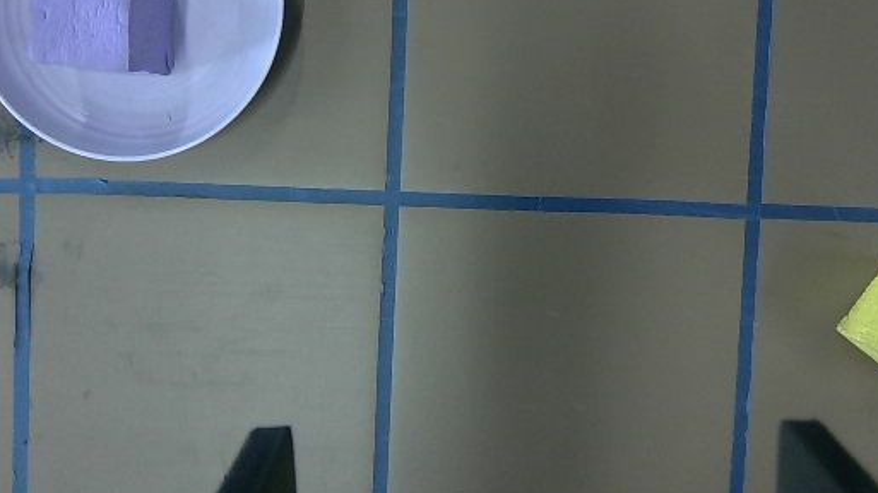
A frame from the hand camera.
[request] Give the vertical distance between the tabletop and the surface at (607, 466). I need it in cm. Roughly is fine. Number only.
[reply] 0
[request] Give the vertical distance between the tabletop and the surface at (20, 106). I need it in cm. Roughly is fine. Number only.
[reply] 2
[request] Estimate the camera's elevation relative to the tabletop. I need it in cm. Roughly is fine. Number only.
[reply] 52
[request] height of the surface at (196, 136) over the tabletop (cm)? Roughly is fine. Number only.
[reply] 2
